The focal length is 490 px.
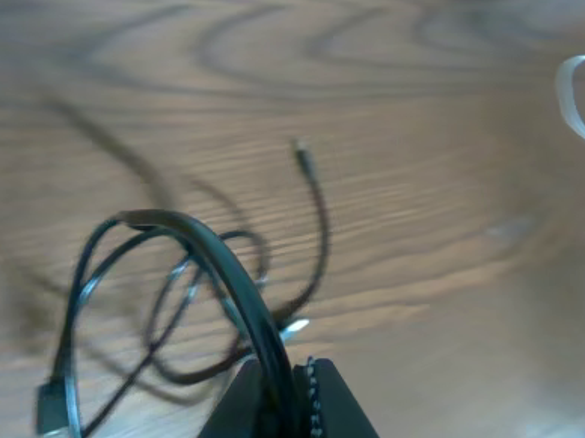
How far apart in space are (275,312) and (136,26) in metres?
0.235

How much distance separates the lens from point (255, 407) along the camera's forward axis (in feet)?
0.243

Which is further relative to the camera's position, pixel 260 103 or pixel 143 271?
pixel 260 103

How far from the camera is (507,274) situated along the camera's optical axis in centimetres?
49.6

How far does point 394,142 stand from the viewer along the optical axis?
0.455 meters

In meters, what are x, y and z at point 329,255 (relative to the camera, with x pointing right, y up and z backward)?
(0.030, -0.029, -0.400)

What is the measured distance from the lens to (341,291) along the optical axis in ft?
1.309

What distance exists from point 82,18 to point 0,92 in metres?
0.078

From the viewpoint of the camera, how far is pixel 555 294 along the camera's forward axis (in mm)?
526

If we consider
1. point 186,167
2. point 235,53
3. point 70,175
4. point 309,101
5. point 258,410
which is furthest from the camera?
point 309,101

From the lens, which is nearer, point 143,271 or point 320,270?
point 143,271

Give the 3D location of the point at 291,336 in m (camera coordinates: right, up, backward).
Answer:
(-0.001, -0.089, -0.371)

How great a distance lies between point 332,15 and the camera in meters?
0.446

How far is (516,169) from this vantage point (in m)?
0.532

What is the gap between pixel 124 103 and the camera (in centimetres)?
34.1

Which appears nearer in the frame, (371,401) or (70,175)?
(70,175)

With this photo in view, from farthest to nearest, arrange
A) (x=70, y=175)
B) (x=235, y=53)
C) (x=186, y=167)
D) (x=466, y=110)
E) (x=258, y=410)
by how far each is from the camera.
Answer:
(x=466, y=110) > (x=235, y=53) > (x=186, y=167) > (x=70, y=175) > (x=258, y=410)

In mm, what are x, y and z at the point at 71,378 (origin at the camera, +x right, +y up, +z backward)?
(-134, -97, -296)

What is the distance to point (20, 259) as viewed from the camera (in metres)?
0.294

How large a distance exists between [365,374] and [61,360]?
8.94 inches

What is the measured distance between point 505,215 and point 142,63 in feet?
1.254

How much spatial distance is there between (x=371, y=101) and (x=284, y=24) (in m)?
0.104

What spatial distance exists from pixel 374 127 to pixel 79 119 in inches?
9.85
